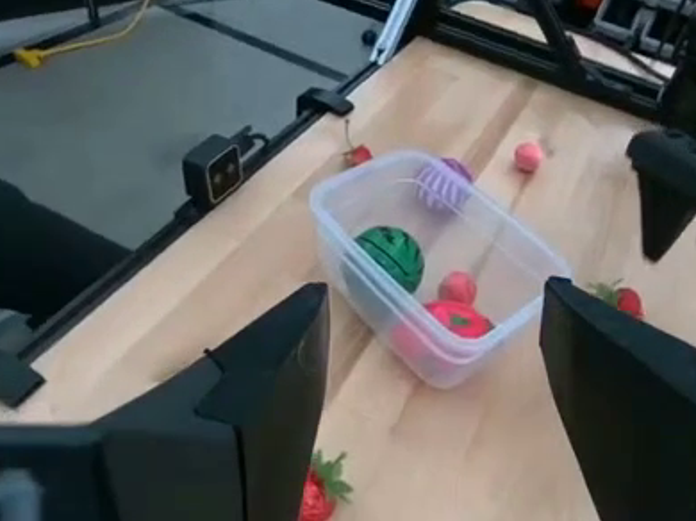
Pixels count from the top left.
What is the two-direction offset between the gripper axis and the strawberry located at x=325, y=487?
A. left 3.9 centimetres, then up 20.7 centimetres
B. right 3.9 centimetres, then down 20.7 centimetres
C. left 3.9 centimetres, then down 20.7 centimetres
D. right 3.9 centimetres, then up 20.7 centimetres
C. left 3.9 centimetres, then down 20.7 centimetres

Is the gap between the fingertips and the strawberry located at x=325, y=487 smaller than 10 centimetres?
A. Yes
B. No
B. No

